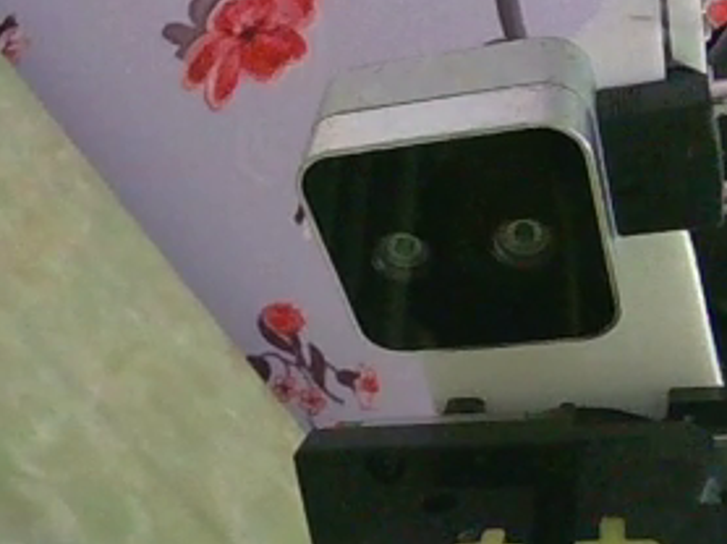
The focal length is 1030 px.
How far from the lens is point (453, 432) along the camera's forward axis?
17.7cm

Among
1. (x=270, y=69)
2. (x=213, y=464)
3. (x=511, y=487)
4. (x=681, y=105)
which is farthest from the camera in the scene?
(x=270, y=69)

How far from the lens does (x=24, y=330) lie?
1.607ft

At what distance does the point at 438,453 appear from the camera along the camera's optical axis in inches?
6.82

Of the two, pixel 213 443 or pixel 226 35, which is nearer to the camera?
pixel 213 443

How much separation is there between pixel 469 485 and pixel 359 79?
0.07 metres

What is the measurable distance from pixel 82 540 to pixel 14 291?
5.63 inches

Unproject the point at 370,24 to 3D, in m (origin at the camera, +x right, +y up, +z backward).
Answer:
(0.004, 0.173, -0.715)

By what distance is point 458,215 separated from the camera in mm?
146

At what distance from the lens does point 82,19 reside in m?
0.74

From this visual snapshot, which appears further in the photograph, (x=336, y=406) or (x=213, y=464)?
(x=336, y=406)

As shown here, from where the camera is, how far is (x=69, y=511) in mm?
427

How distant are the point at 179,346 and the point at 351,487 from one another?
1.503 feet

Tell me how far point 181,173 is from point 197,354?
16.5 cm

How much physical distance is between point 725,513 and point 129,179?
65.6 cm

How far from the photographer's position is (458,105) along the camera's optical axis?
0.461 feet

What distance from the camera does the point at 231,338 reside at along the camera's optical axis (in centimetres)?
75.7

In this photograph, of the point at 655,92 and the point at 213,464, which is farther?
the point at 213,464

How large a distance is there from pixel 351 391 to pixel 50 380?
30.1cm

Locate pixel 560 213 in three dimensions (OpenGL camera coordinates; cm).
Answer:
(2.7, 0.8, -14.2)

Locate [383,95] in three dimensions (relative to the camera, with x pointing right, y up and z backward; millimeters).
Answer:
(3, 25, -147)

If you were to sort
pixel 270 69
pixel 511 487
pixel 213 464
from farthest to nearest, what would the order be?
pixel 270 69 > pixel 213 464 > pixel 511 487

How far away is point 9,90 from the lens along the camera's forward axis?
2.192 ft
